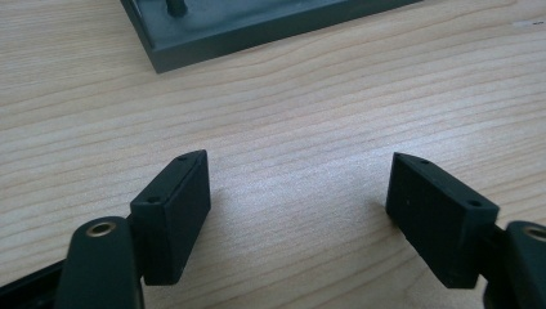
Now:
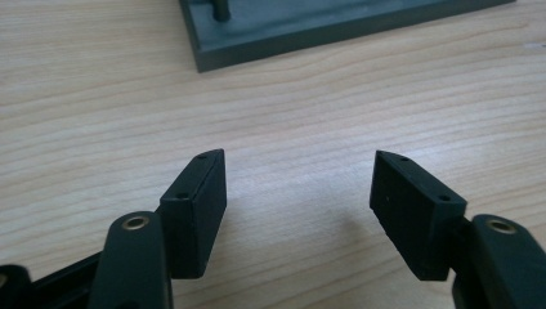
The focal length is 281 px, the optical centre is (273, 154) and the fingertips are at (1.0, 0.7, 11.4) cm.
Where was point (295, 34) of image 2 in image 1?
[259, 25]
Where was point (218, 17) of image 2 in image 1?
[173, 12]
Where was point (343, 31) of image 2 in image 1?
[313, 20]
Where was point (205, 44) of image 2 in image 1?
[160, 42]
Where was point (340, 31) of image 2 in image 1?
[310, 20]
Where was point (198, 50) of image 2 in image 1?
[153, 49]
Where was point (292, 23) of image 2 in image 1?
[258, 14]
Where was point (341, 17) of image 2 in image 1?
[310, 4]
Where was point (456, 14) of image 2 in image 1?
out of view
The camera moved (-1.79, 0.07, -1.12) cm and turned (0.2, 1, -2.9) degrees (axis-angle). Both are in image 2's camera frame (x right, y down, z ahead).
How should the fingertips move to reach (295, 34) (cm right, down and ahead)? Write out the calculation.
Same point in image 1: (259, 25)
Lens distortion: small
Corrected for the turn = (259, 25) rotated by (-0.2, -1, 2.9) degrees = (261, 25)
Parallax in x = 261 - 295 = -34 px
Pixels from centre = 261 - 273 = -12 px
Depth = (focal length × move right - pixels from centre × move ahead) / parallax = (281 × (-1.79) - (-12) × (-1.12)) / (-34) = (-502.99 - 13.44) / (-34) = -516.43 / (-34) = 15.2 cm
Right of the camera = (x - centre x) × depth / focal length = (295 - 273) × 15.2 / 281 = 1.2 cm
Down from the camera = (y - centre y) × depth / focal length = (34 - 154) × 15.2 / 281 = -6.5 cm
From the fingertips = (right, down, depth) - fingertips = (1.2, -6.5, 15.2) - (1.0, 0.7, 11.4) = (0.2, -7.2, 3.8) cm
Would closing now pinch that exact spot? no
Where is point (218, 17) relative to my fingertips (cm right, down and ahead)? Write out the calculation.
Same point in image 1: (173, 12)
Lens distortion: small
Corrected for the turn = (173, 12) rotated by (-0.2, -1, 2.9) degrees = (175, 7)
Parallax in x = 175 - 218 = -43 px
Pixels from centre = 175 - 273 = -98 px
Depth = (focal length × move right - pixels from centre × move ahead) / parallax = (281 × (-1.79) - (-98) × (-1.12)) / (-43) = (-502.99 - 109.76) / (-43) = -612.75 / (-43) = 14.2 cm
Right of the camera = (x - centre x) × depth / focal length = (218 - 273) × 14.2 / 281 = -2.8 cm
Down from the camera = (y - centre y) × depth / focal length = (17 - 154) × 14.2 / 281 = -6.9 cm
From the fingertips = (right, down, depth) - fingertips = (-2.8, -6.9, 14.2) - (1.0, 0.7, 11.4) = (-3.8, -7.6, 2.8) cm
Would closing now pinch that exact spot? no
